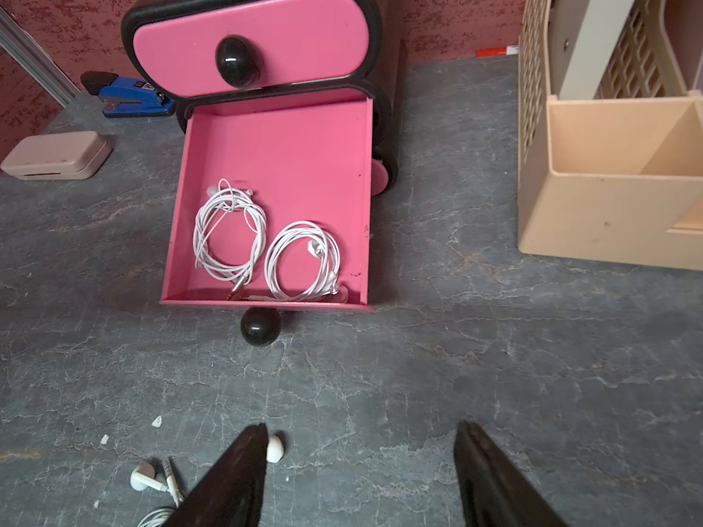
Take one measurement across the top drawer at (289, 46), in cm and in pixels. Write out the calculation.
Real size ≈ 19.1 cm
Edge pixels: (125, 46), (379, 46)
Apparent size = 379 - 125 = 254 px
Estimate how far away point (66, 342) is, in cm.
32.5
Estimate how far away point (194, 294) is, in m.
0.277
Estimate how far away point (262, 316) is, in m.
0.234
